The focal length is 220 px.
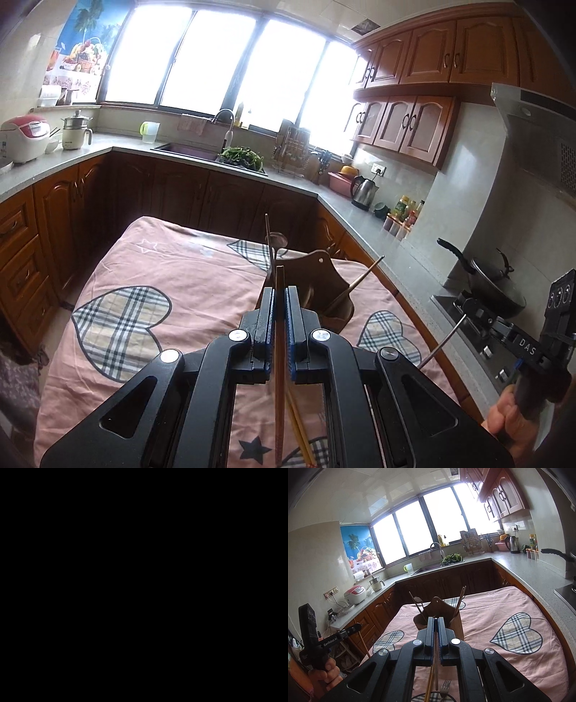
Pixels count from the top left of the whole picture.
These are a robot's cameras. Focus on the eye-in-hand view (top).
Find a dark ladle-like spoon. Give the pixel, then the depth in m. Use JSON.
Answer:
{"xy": [278, 240], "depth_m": 0.341}

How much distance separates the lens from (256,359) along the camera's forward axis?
73 mm

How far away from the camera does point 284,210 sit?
1471mm

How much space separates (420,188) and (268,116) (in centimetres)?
142.1

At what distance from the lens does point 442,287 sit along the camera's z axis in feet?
2.398

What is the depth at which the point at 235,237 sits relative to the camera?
1514 millimetres

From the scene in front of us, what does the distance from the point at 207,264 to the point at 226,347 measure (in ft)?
1.533

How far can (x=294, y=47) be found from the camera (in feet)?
5.015

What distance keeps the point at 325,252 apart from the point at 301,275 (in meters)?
0.055

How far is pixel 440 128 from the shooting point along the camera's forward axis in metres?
0.805

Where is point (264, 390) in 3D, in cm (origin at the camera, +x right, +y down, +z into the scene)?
(-2.0, 23.7, 28.4)

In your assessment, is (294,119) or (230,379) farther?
(294,119)

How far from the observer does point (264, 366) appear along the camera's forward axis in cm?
7.0

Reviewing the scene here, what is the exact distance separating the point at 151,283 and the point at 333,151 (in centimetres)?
208.1

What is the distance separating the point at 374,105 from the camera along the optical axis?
1.389 m

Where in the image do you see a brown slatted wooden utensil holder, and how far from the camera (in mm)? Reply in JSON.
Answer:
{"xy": [326, 288], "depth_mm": 366}

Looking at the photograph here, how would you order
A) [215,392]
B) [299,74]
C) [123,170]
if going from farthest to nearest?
1. [299,74]
2. [123,170]
3. [215,392]

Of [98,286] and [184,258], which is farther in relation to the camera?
[184,258]

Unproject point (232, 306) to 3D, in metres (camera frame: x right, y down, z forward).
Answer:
(-0.089, 0.140, 0.421)

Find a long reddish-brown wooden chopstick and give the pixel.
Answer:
(280, 360)
